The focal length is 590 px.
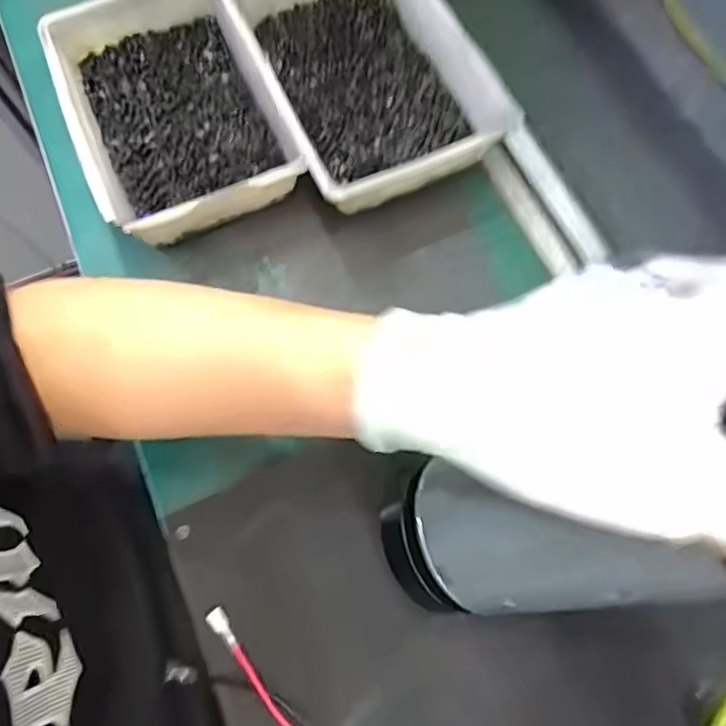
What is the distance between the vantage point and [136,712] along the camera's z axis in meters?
0.302

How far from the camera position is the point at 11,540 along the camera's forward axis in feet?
0.858

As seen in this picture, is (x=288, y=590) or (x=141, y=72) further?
(x=141, y=72)

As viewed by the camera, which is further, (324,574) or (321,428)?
(324,574)

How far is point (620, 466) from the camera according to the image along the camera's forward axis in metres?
0.182

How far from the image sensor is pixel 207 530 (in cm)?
36.0

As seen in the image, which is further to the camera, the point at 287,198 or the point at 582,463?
the point at 287,198

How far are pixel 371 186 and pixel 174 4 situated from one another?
9.21 inches

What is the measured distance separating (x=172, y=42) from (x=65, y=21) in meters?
0.079

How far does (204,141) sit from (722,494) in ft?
1.254

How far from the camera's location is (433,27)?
436 mm

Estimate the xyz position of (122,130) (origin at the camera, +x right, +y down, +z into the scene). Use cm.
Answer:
(-17.5, -16.9, 41.0)

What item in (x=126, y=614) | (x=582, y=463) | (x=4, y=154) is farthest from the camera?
(x=4, y=154)

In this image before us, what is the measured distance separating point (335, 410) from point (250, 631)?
19.6 centimetres

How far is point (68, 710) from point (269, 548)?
0.132 m

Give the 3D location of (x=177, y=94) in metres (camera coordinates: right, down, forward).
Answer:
(-0.143, -0.205, 0.432)

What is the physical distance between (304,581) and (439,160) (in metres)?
0.272

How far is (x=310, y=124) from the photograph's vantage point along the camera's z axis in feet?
1.358

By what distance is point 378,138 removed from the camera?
0.417m

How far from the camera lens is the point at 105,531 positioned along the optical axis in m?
0.330

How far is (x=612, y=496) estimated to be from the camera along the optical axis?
18.1 centimetres

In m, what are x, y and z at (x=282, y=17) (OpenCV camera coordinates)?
(-0.063, -0.268, 0.439)

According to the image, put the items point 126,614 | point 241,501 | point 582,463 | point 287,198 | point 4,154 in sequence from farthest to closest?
point 4,154 → point 287,198 → point 241,501 → point 126,614 → point 582,463
